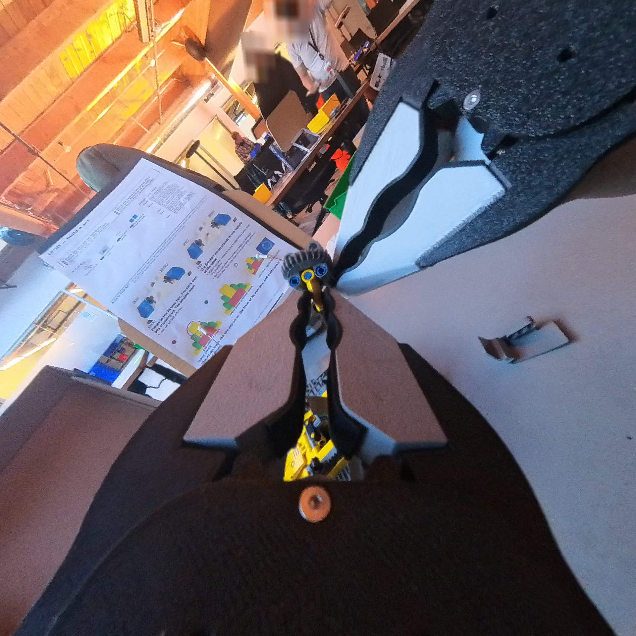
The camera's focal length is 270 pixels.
distance from camera to the board located at 172,258?
Answer: 487 millimetres.
Which one is closer up, the dark grey gear located at 300,262 or the surface at 158,462?
Answer: The surface at 158,462.
Which of these two is further from the camera: the surface at 172,449, the surface at 320,97?
Answer: The surface at 320,97.
Work out how far the surface at 524,305 is from the camera's viewpoint.
Answer: 246 millimetres.
how far away is the surface at 123,70 from the camera in this shot
Answer: 4107 millimetres.
What depth would a depth sensor at the camera report for the surface at 211,536?
Answer: 46 millimetres.
I want to know how far the board located at 172,258 is from the dark grey gear located at 300,262.
Answer: 430 millimetres.
